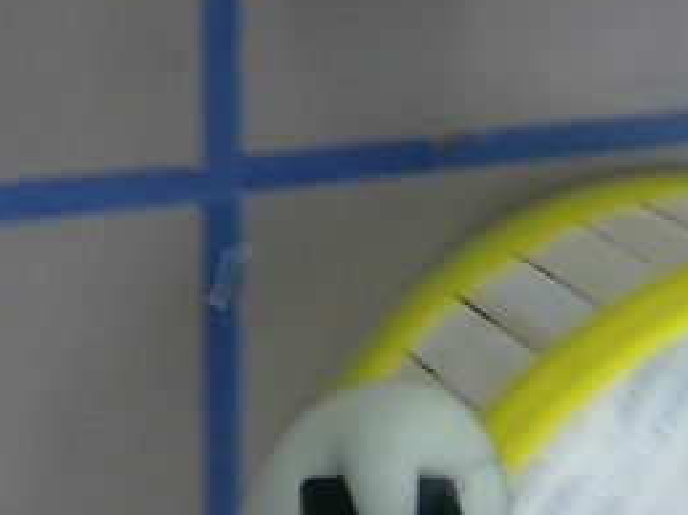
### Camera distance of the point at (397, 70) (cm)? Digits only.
30.3

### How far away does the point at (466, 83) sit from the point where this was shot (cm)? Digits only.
31.1

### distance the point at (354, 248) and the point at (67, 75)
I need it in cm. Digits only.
8.6

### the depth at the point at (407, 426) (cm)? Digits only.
15.6

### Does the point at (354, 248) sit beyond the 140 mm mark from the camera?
yes

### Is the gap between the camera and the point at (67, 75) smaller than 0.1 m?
no

